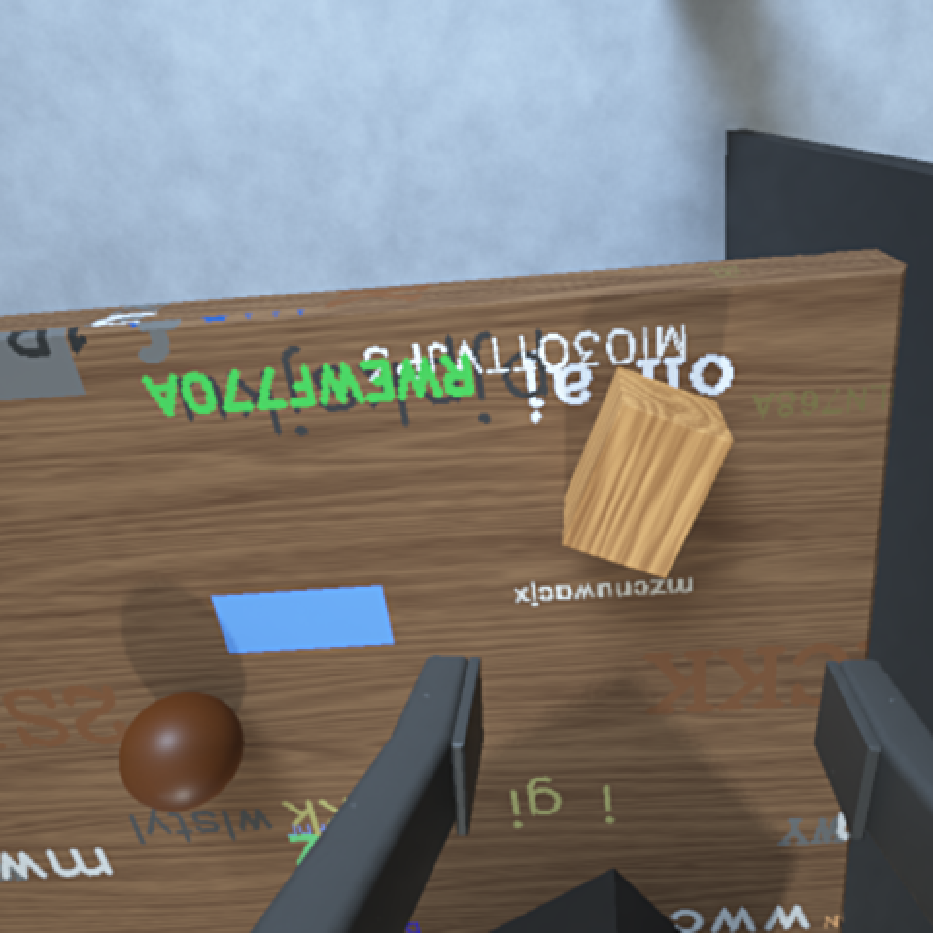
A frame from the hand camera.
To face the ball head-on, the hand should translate 5.6 inches to the left and 3.8 inches down.
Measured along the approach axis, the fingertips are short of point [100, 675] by 5.1 inches.
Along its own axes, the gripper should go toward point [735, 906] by 2.2 inches to the right and 8.4 inches down.
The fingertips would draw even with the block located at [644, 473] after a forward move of 3.6 inches.
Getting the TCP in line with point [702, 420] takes 0.9 inches to the right and 0.7 inches up.
